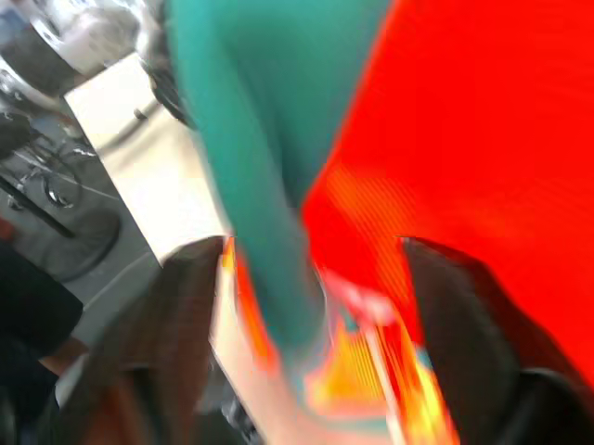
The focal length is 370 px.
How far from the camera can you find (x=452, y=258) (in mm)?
80

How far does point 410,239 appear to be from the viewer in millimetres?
101

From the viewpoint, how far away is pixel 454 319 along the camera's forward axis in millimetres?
73

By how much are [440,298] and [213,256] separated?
52 mm

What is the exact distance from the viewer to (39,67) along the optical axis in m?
0.285

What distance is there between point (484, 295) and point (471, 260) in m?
0.012

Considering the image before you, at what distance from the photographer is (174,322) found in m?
0.068

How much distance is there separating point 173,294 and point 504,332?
0.200 feet

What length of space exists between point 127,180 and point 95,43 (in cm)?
12.9

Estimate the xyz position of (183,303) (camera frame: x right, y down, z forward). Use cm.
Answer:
(-2.1, 1.6, 7.2)

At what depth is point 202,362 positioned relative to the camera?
0.253 ft

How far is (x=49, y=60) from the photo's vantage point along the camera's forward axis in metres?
0.286

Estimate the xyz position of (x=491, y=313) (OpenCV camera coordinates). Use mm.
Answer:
(36, 16, 65)

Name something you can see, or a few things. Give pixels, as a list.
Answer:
- backpack (445,121)

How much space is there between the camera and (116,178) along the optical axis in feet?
1.235
